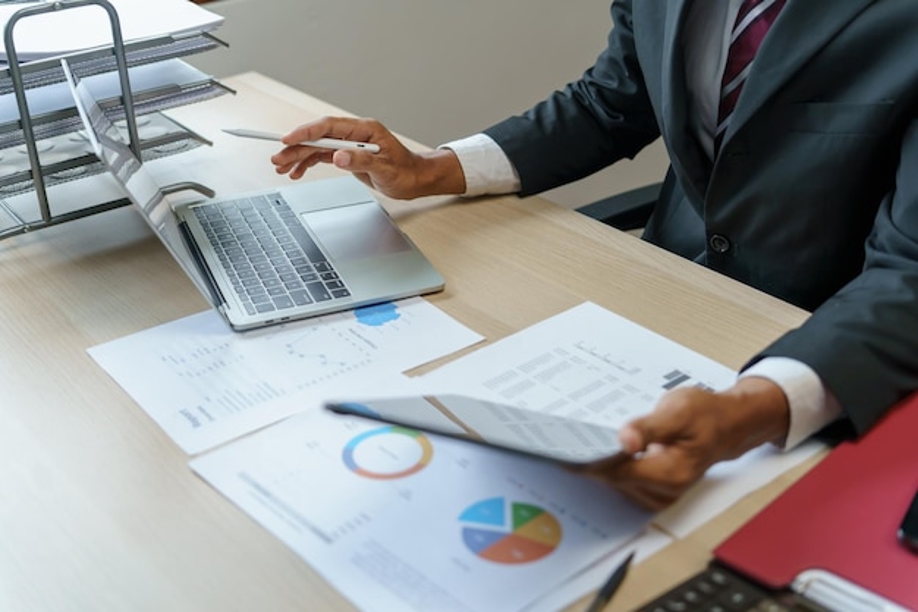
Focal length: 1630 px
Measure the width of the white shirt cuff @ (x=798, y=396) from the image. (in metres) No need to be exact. I'd say 0.07 metres.
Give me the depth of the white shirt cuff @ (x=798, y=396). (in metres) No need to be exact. 1.27 metres, roughly.
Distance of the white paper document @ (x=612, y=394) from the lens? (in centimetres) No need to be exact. About 133 centimetres from the camera.
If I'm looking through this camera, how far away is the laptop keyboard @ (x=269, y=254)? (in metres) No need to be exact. Roughly 1.53 metres from the viewpoint.
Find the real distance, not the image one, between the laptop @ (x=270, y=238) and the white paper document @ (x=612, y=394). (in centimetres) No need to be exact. Around 40 centimetres.
